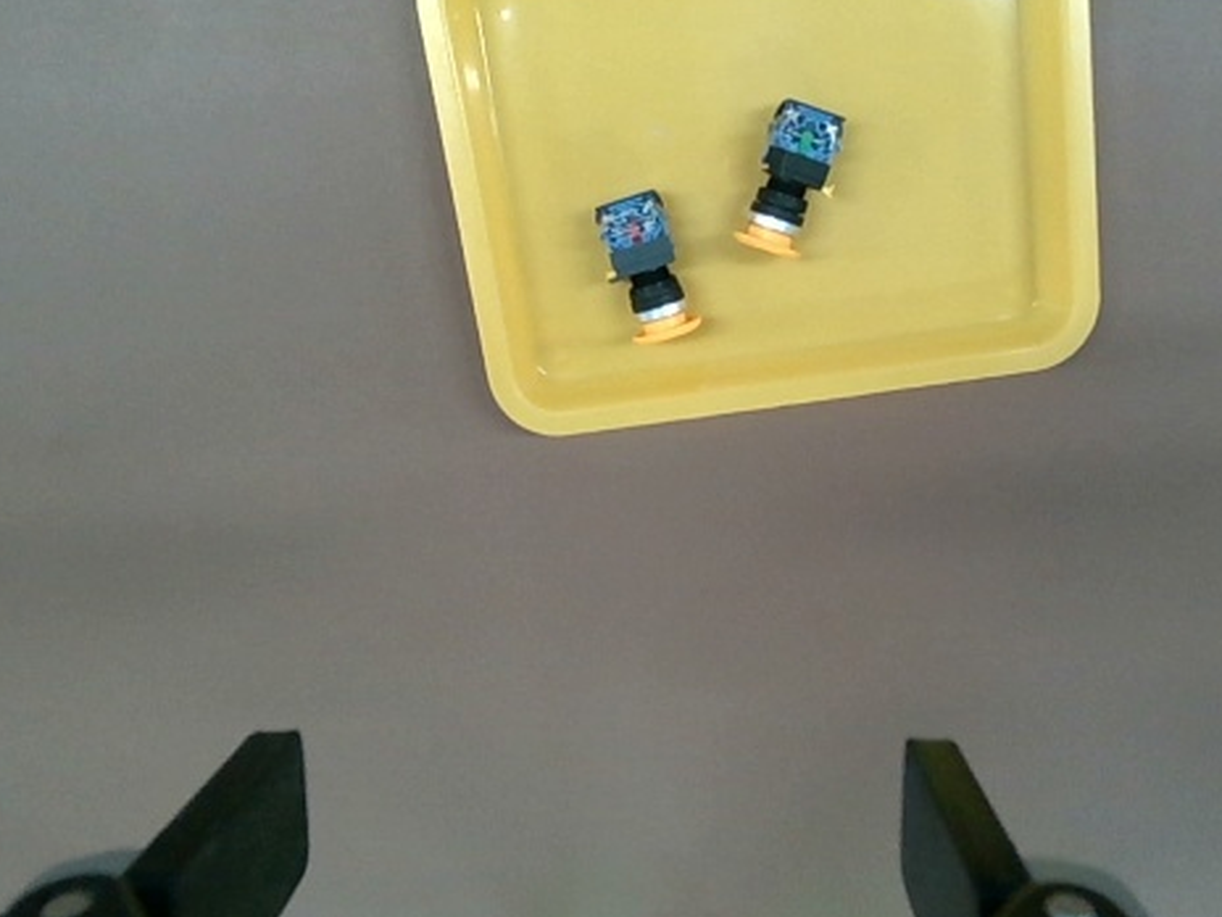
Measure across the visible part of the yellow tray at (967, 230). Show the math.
Actual span ~ 33.4 cm
Edges: (450, 190), (1092, 98)
Apparent span = sqrt((1092 - 450)**2 + (190 - 98)**2) = 649 px
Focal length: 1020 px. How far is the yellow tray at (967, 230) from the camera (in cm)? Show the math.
Depth = focal length * actual span / apparent span = 1020 * 33.4 / 649 = 52.5 cm
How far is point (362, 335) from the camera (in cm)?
57.1
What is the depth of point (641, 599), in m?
0.611
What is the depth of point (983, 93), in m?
0.543
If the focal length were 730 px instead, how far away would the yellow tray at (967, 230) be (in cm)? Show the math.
Depth = focal length * actual span / apparent span = 730 * 33.4 / 649 = 37.6 cm
